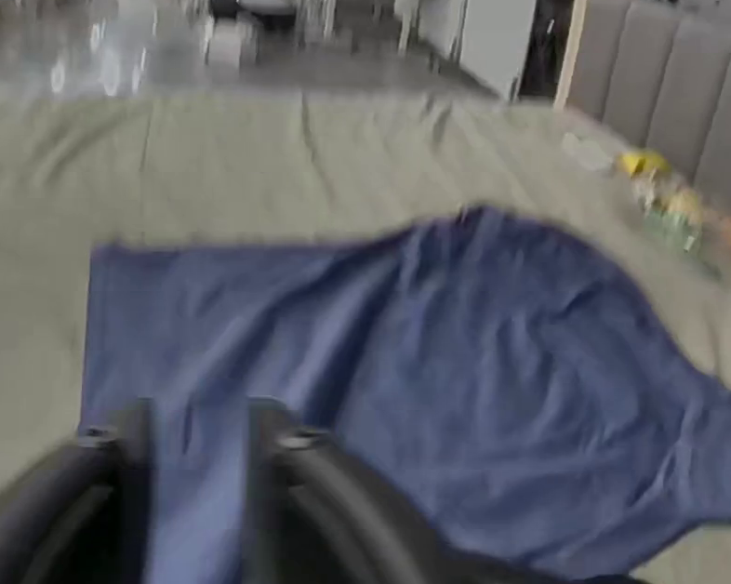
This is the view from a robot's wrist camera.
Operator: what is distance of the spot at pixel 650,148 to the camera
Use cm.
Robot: approximately 112.2 centimetres
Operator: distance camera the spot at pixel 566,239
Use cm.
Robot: approximately 70.2 centimetres
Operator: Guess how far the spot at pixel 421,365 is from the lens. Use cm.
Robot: approximately 50.3 centimetres
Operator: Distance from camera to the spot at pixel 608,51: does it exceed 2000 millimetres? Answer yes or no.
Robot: no
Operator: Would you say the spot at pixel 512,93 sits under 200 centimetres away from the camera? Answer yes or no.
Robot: no
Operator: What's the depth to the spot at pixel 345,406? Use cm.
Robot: approximately 44.0 centimetres
